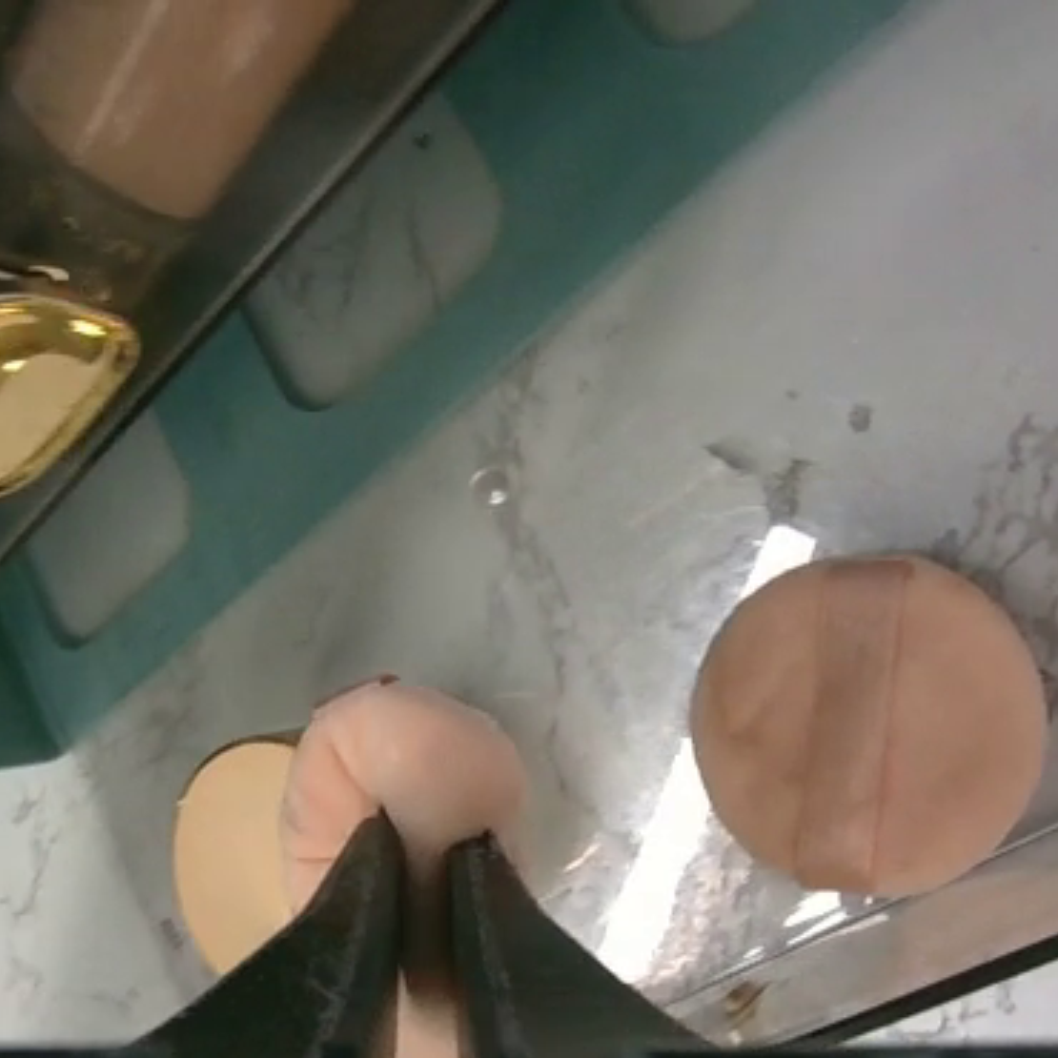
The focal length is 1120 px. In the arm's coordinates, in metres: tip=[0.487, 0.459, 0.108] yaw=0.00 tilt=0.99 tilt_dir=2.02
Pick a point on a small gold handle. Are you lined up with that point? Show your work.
Small gold handle: pixel (4, 364)
Spot straight below the gripper: (679, 786)
Gap right in the picture: about -0.035 m
Gap up in the picture: about 0.060 m
Picture right, in the arm's axes = (cos(yaw), sin(yaw)) = (cos(0.00), sin(0.00)) = (1.000, 0.000)
Picture up, in the arm's axes = (-sin(yaw), cos(yaw)) = (0.000, 1.000)
Move = gap right * picture right + gap up * picture up = -0.035 * (1.000, 0.000) + 0.060 * (0.000, 1.000) = (-0.035, 0.060) m
Target = tip + move = (0.487, 0.459) + (-0.035, 0.060) = (0.452, 0.519) m
Length of the move = sqrt((-0.035)^2 + 0.060^2) = 0.069 m
Lined up (within 0.02 m)? 0.069 >= 0.02, so no
